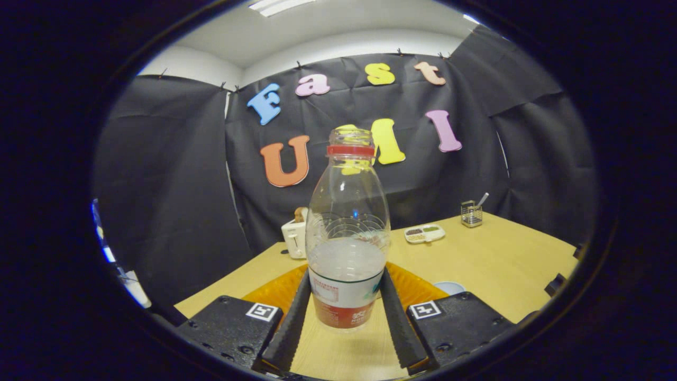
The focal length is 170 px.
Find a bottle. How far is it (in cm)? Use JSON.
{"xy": [349, 216], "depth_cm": 10.1}
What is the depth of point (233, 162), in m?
0.855
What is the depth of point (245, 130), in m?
0.883
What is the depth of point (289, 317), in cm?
6.9
